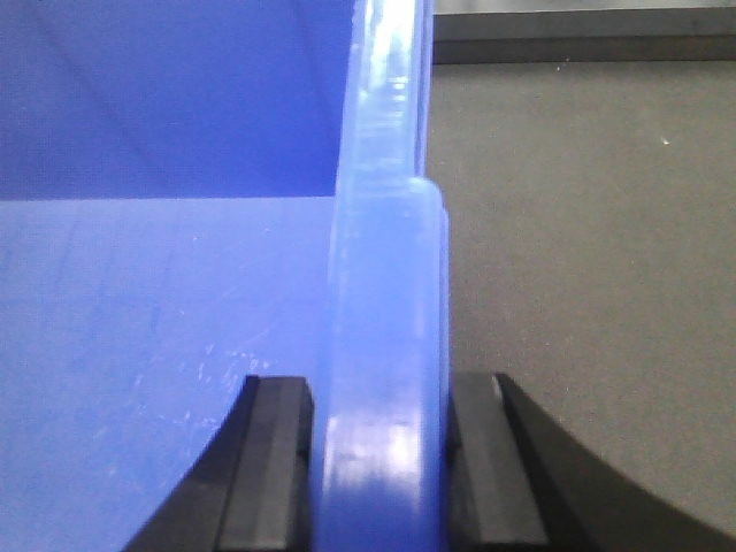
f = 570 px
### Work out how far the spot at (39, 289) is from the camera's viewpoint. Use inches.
12.1 in from the camera.

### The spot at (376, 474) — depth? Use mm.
The depth is 88 mm.

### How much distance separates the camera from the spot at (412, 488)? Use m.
Close to 0.087 m.

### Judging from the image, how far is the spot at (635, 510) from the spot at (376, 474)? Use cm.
Best guess: 3.7 cm.

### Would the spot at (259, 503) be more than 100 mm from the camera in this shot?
No

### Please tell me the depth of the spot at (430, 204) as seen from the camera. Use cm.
Depth: 10.9 cm.

